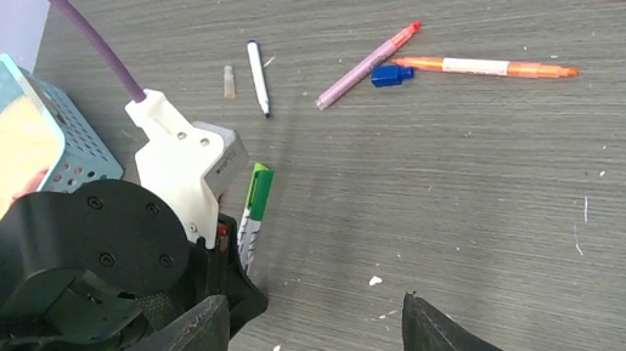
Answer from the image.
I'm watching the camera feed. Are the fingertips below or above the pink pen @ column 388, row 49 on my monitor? below
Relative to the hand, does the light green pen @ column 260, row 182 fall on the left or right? left
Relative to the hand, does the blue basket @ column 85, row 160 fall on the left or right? left
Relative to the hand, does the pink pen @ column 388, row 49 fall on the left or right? right
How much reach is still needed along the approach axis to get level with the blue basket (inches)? roughly 12 in
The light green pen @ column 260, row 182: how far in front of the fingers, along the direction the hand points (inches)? roughly 9 in
